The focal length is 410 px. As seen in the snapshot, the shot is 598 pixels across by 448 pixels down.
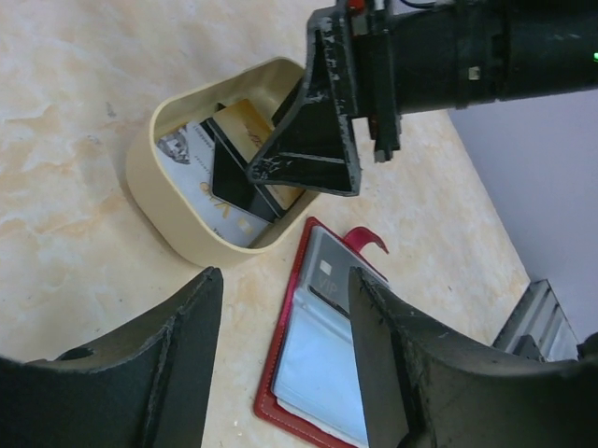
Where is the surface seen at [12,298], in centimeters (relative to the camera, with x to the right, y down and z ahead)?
(-12.6, 3.3, 17.1)

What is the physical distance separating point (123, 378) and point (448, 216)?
0.53 meters

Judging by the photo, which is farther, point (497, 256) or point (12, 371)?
point (497, 256)

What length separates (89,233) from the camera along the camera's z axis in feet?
0.67

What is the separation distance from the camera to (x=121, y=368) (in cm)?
5.9

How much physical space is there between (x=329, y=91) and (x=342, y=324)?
0.555 ft

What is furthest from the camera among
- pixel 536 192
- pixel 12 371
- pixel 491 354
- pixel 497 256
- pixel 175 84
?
pixel 536 192

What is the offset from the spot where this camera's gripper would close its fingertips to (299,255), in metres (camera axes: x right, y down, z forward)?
(0.006, 0.004, 0.156)

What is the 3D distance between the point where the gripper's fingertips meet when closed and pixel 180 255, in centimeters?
10.9

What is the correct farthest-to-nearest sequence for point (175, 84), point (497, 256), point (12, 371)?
point (497, 256), point (175, 84), point (12, 371)

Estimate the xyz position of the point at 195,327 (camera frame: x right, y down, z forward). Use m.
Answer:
(-0.027, 0.026, 0.102)

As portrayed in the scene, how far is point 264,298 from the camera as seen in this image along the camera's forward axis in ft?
0.89

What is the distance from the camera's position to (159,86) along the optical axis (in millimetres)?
273

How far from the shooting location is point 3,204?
0.594 ft

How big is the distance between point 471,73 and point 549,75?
3.7cm

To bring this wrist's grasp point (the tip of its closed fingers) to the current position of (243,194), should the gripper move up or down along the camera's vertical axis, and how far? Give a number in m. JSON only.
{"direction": "up", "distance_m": 0.039}

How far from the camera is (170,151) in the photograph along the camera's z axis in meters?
0.24

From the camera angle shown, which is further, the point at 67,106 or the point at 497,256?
the point at 497,256

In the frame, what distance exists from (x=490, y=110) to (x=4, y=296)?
2.490ft

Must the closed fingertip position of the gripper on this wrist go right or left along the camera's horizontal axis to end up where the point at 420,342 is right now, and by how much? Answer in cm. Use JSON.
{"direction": "right", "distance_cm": 3.0}

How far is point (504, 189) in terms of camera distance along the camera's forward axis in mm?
736

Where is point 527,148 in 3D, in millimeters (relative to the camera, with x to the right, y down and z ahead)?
(389, -129, 700)

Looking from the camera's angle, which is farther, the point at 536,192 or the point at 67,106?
the point at 536,192

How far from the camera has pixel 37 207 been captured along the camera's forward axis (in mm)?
191

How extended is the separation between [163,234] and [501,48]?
20.2 cm

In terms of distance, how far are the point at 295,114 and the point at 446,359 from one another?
0.18 m

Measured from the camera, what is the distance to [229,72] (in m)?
0.33
